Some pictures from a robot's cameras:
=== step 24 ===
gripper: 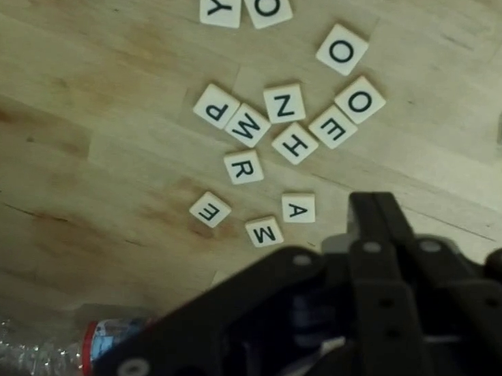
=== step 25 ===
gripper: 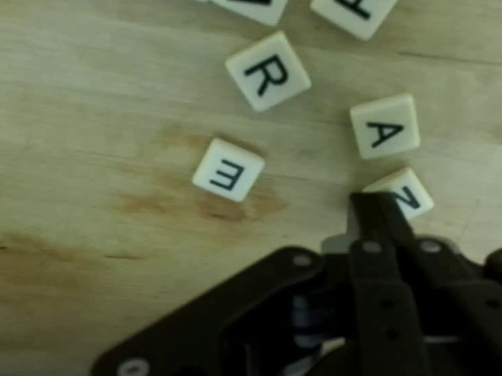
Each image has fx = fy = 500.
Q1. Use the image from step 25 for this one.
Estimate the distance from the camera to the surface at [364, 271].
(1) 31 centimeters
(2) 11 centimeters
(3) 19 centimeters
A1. 2

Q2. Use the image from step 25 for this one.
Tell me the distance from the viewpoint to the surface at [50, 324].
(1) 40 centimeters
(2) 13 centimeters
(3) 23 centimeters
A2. 3

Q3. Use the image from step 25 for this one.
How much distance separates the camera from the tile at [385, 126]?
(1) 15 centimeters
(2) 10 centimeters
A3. 1

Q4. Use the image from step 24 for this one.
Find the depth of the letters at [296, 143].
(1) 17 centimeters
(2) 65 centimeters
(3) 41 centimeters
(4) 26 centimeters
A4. 4

